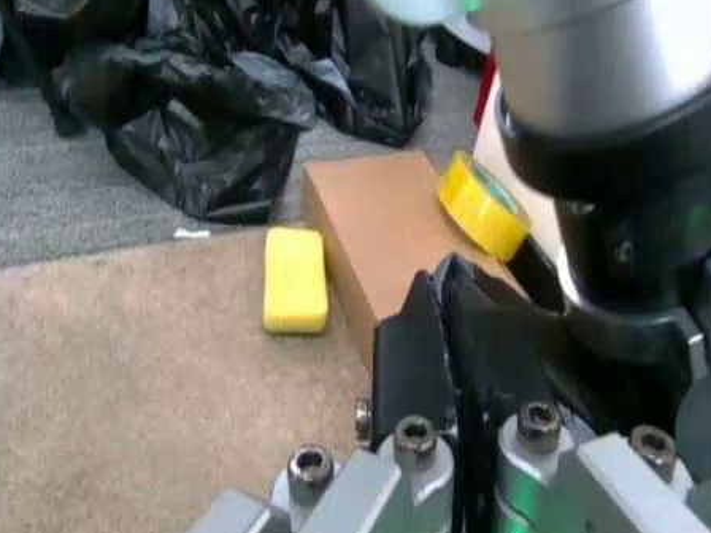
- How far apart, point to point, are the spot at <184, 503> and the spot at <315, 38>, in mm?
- 602 millimetres
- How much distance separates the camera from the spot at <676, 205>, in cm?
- 11.7 centimetres
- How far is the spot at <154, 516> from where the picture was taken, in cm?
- 40.5 centimetres
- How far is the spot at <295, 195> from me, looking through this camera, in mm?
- 697 millimetres
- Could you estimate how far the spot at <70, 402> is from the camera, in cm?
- 45.4 centimetres
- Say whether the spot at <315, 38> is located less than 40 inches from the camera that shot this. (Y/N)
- Y
